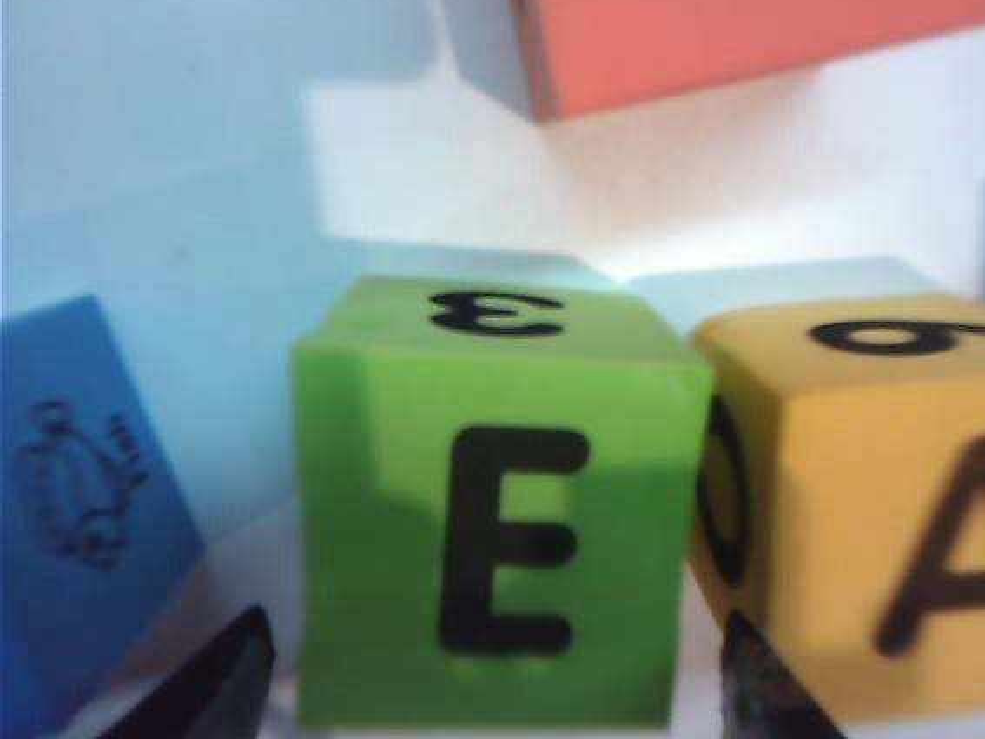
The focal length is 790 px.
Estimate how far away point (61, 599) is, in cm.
10.5
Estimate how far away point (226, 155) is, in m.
0.13
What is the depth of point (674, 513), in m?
0.10
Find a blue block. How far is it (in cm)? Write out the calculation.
Pixel: (98, 546)
Endpoints: (100, 310), (100, 684)
Size in the image = 684 - 310 = 374 px
Real size ~ 5.9 cm
Depth = focal length * real size / size in the image = 790 * 5.9 / 374 = 12.5 cm
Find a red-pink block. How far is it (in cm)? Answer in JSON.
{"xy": [643, 0], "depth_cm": 8.1}
